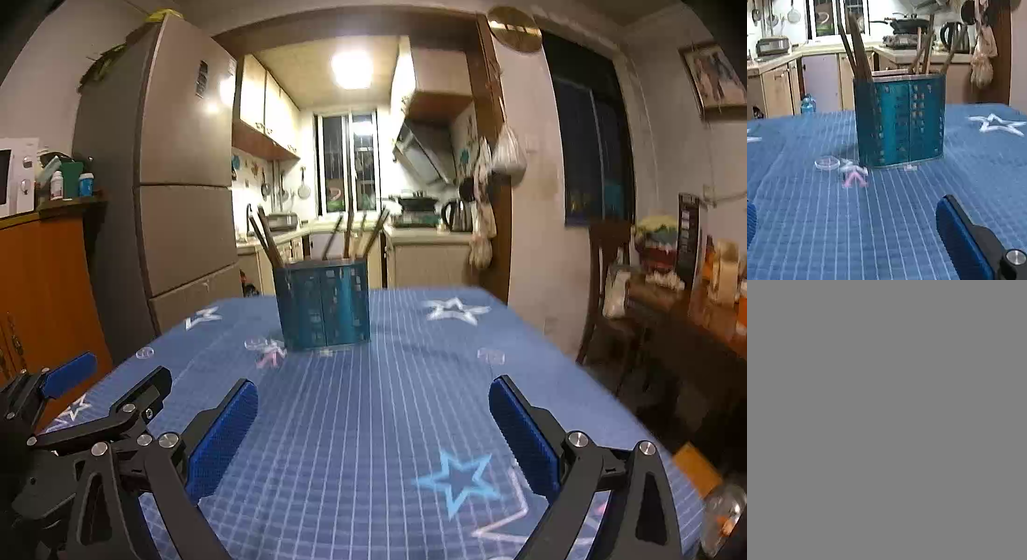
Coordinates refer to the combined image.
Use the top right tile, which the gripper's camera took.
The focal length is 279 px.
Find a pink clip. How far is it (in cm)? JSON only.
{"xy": [854, 176], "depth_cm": 41.4}
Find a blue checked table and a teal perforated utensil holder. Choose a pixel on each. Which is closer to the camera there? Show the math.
Blue checked table: pixel (826, 262), depth ≈ 25.2 cm
Teal perforated utensil holder: pixel (899, 120), depth ≈ 41.2 cm
Comparison: 25.2 < 41.2
Answer: blue checked table
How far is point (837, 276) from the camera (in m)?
0.233
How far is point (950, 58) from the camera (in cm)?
41.3
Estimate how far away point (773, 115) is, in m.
1.780
